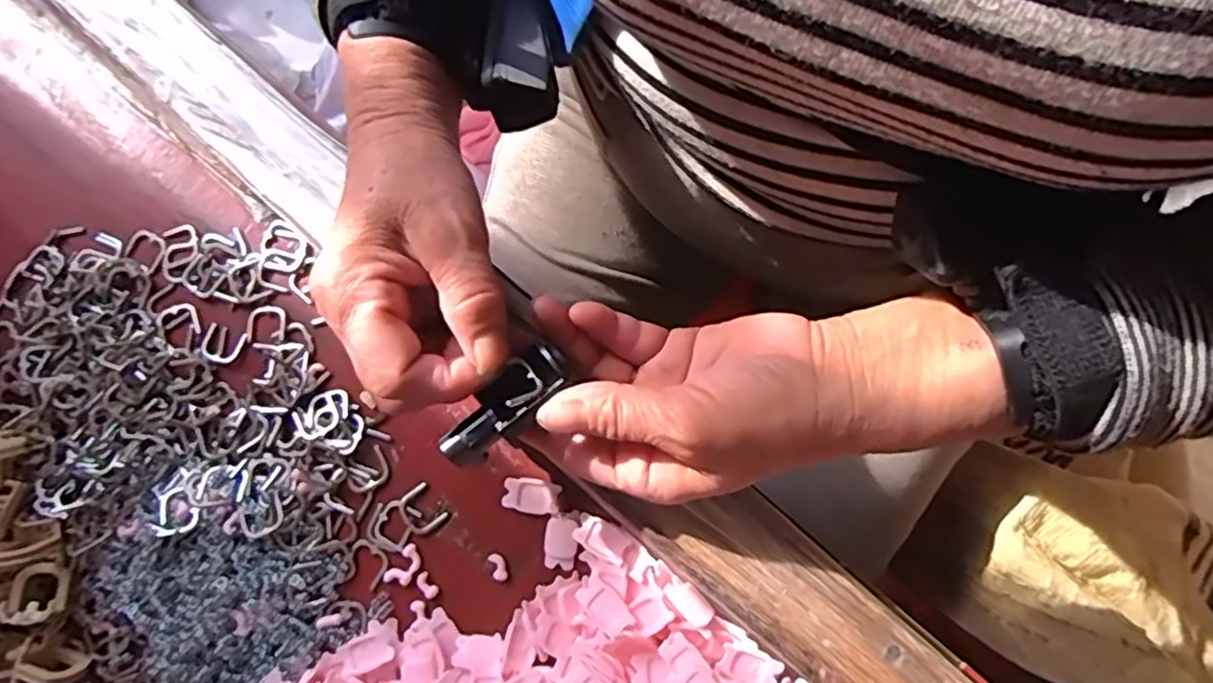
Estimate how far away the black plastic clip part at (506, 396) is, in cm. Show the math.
Endpoints: (450, 461), (560, 351)
Real span ≈ 5.5 cm
Apparent span = sqrt((560 - 450)^2 + (461 - 351)^2) = 156 px
Focal length ≈ 690 px
Depth = focal length * real span / apparent span = 690 * 5.5 / 156 = 24.3 cm
